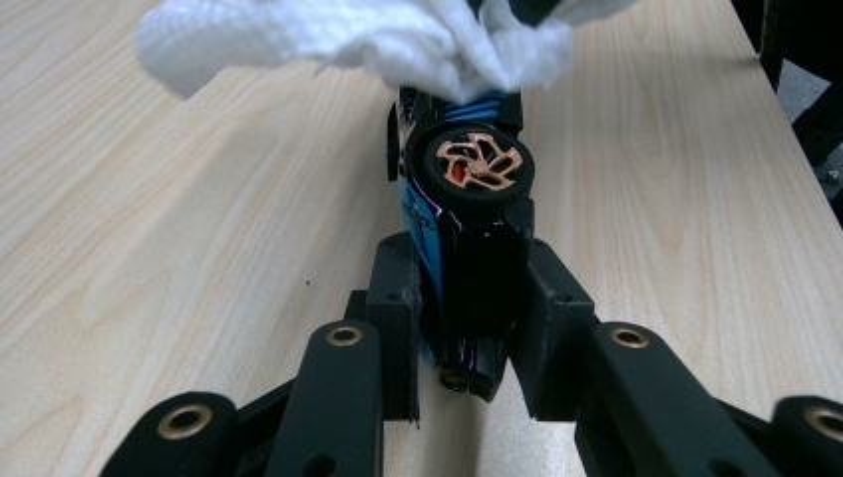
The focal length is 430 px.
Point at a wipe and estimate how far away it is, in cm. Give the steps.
Pixel: (458, 54)
Endpoints: (138, 50), (571, 50)
Size in pixels = 571 - 138 = 433 px
Actual size ≈ 9.0 cm
Distance = focal length × actual size / size in pixels = 430 × 9.0 / 433 = 8.9 cm
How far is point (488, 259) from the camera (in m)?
0.072
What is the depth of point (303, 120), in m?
0.190
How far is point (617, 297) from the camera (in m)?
0.143
